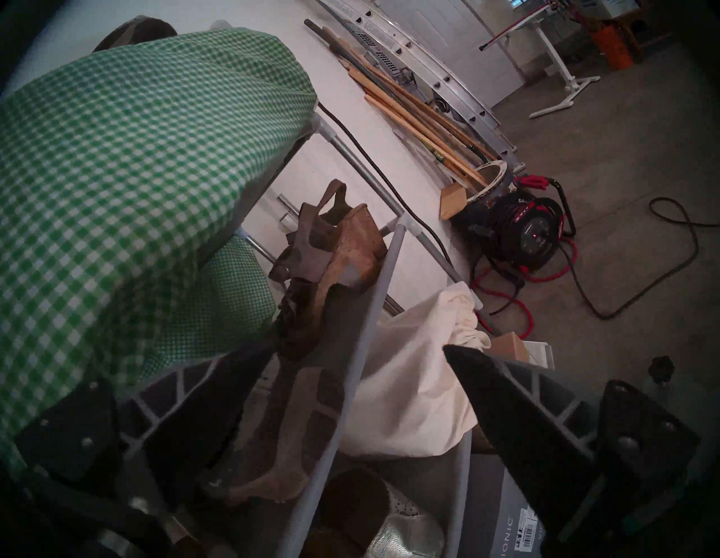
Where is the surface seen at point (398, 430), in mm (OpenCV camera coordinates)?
(44, 163, 280)

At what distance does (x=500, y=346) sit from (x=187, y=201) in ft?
1.406

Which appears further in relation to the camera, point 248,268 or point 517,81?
point 517,81

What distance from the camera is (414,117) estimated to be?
1478 millimetres

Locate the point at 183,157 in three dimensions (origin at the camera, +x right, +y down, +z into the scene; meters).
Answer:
(-0.080, -0.055, 0.115)

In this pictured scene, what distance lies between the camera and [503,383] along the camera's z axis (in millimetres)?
78

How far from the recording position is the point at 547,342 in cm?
81.2

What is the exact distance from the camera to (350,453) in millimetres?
346

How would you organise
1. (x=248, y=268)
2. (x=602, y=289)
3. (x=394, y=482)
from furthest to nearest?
(x=602, y=289)
(x=248, y=268)
(x=394, y=482)

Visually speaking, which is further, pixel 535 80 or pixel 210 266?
pixel 535 80

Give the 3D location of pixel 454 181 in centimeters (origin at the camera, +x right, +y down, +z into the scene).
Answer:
(54.8, -54.0, 150.5)

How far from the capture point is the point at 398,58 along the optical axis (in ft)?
4.893

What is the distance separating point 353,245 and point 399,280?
58.6 centimetres

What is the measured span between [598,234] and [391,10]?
3.598 meters

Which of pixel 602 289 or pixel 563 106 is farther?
pixel 563 106

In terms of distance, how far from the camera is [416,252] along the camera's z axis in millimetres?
1025

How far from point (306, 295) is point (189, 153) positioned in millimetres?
238

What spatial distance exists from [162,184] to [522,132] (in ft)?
8.812

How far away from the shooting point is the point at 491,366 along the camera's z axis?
0.085m

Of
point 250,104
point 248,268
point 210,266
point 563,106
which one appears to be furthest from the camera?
point 563,106

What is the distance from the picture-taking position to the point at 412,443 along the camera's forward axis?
0.903 ft

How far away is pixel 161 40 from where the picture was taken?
0.164m

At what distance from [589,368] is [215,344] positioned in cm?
90.6
